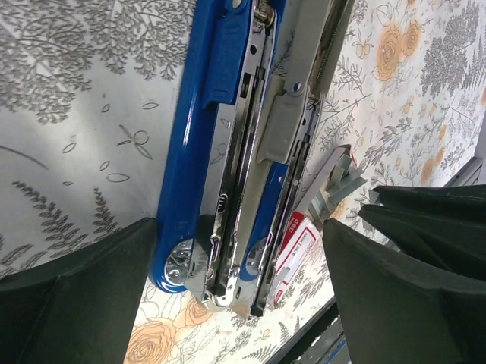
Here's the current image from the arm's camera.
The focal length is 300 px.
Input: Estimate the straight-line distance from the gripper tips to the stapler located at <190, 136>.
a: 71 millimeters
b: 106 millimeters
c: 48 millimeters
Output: c
